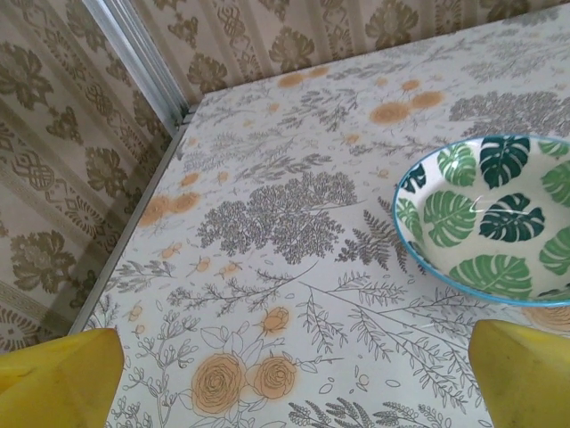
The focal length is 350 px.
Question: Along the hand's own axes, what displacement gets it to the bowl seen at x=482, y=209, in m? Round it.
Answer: Move the gripper 0.13 m right, 0.03 m down and 0.15 m forward.

